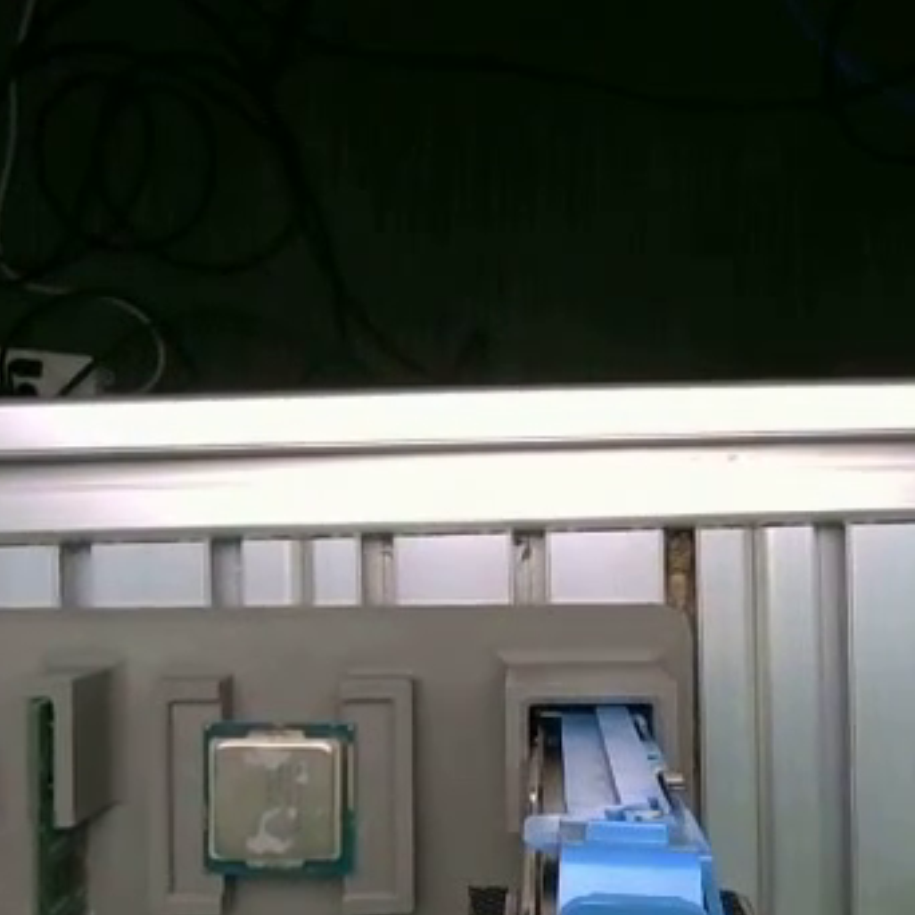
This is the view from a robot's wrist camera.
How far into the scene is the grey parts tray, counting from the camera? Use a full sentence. Measured from the camera, the grey parts tray is 0.271 m away.
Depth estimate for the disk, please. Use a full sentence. From the lens, the disk is about 0.126 m away.
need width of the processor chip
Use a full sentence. To fit around the processor chip, the fingers should spread 0.037 m.
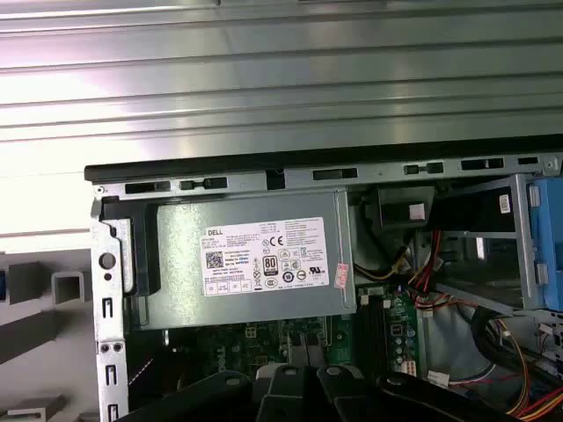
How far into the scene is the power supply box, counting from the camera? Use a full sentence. Measured from the camera, the power supply box is 0.215 m away.
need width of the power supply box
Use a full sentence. To fit around the power supply box, the fingers should spread 0.076 m.
